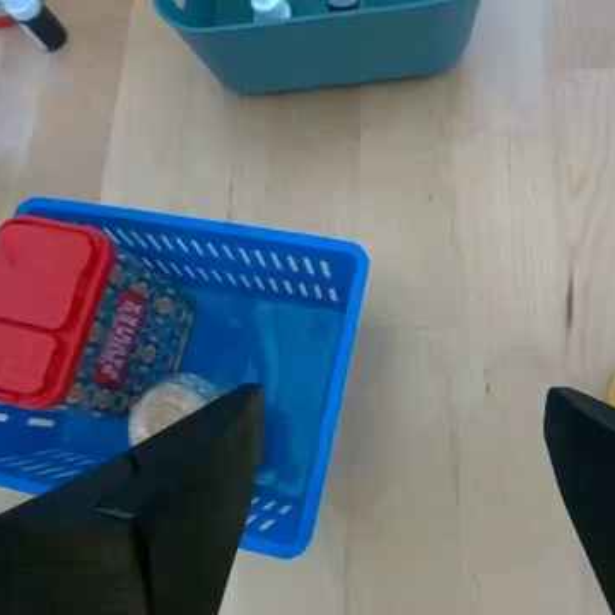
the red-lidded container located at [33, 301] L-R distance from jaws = left: 5 in
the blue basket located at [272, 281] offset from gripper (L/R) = left: 2 in
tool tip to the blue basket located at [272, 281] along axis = 5 in
